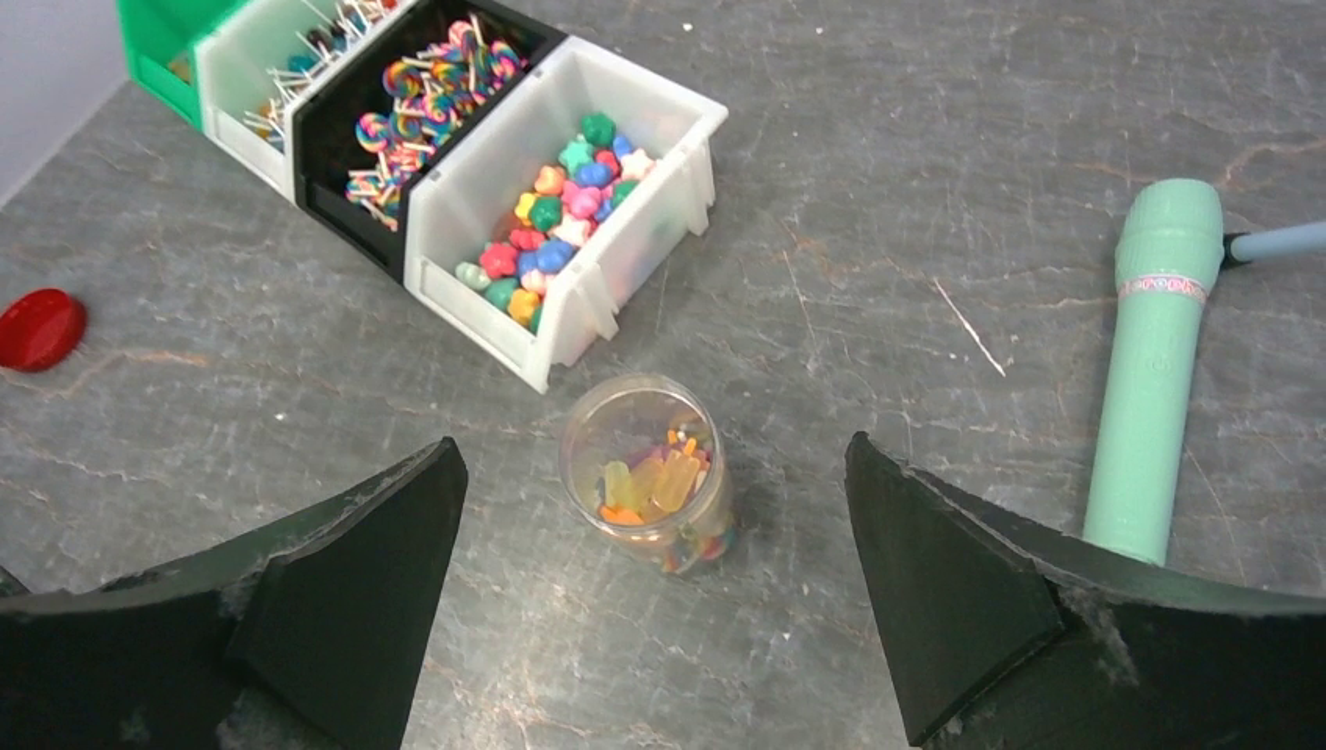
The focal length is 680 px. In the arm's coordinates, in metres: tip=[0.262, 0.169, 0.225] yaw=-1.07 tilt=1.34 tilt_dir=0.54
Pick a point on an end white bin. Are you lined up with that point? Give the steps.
End white bin: at (626, 266)
Spot straight below the gripper: (726, 591)
Error right in the image ≈ -0.046 m
Error up in the image ≈ 0.172 m
Image right, in the arm's axes = (cos(yaw), sin(yaw)) = (cos(-1.07), sin(-1.07)) = (0.480, -0.877)
Image up, in the arm's axes = (-sin(yaw), cos(yaw)) = (0.877, 0.480)
Move = error right × image right + error up × image up = -0.046 × (0.480, -0.877) + 0.172 × (0.877, 0.480) = (0.129, 0.123) m
New position = tip + move = (0.262, 0.169) + (0.129, 0.123) = (0.391, 0.292) m
Distance to move = √(0.129² + 0.123²) = 0.178 m
Lined up (within 0.02 m)? 0.178 ≥ 0.02, so no
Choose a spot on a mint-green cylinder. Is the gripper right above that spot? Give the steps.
Mint-green cylinder: at (1159, 360)
Spot straight below the gripper: (726, 591)
Error right in the image ≈ 0.213 m
Error up in the image ≈ 0.095 m
Image right, in the arm's axes = (cos(yaw), sin(yaw)) = (cos(-1.07), sin(-1.07)) = (0.480, -0.877)
Image up, in the arm's axes = (-sin(yaw), cos(yaw)) = (0.877, 0.480)
Move = error right × image right + error up × image up = 0.213 × (0.480, -0.877) + 0.095 × (0.877, 0.480) = (0.186, -0.141) m
New position = tip + move = (0.262, 0.169) + (0.186, -0.141) = (0.448, 0.028) m
Distance to move = √(0.186² + (-0.141)²) = 0.233 m
Lined up (within 0.02 m)? 0.233 ≥ 0.02, so no
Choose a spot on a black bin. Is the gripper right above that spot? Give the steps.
Black bin: at (336, 141)
Spot straight below the gripper: (726, 591)
Error right in the image ≈ -0.244 m
Error up in the image ≈ 0.287 m
Image right, in the arm's axes = (cos(yaw), sin(yaw)) = (cos(-1.07), sin(-1.07)) = (0.480, -0.877)
Image up, in the arm's axes = (-sin(yaw), cos(yaw)) = (0.877, 0.480)
Move = error right × image right + error up × image up = -0.244 × (0.480, -0.877) + 0.287 × (0.877, 0.480) = (0.135, 0.352) m
New position = tip + move = (0.262, 0.169) + (0.135, 0.352) = (0.397, 0.521) m
Distance to move = √(0.135² + 0.352²) = 0.377 m
Lined up (within 0.02 m)? 0.377 ≥ 0.02, so no
